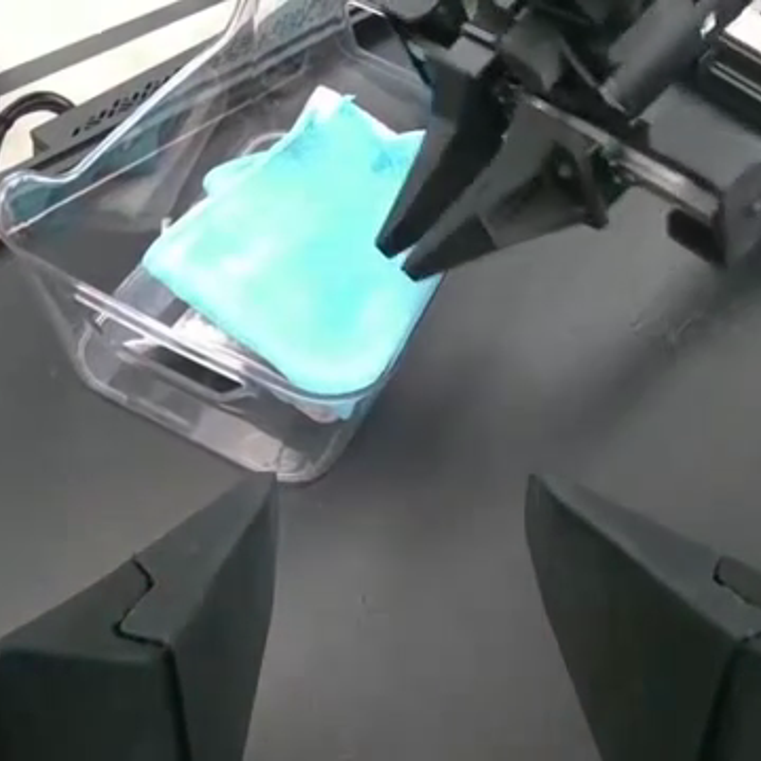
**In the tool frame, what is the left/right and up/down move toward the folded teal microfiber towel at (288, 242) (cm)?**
left 4.0 centimetres, up 0.5 centimetres

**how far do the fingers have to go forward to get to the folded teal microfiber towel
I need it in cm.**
26.5 centimetres

